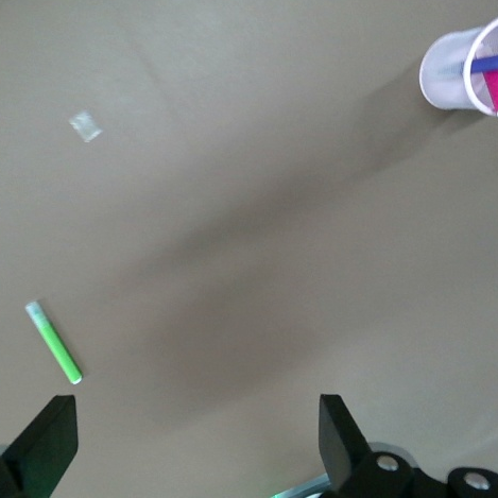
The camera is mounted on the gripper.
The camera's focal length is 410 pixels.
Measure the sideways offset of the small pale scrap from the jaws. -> left 15.0 centimeters
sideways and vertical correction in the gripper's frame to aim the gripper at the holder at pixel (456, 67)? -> right 23.9 centimeters, then up 21.9 centimeters
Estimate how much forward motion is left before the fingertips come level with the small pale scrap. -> 32.0 centimeters
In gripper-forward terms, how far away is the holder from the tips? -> 26.0 centimeters
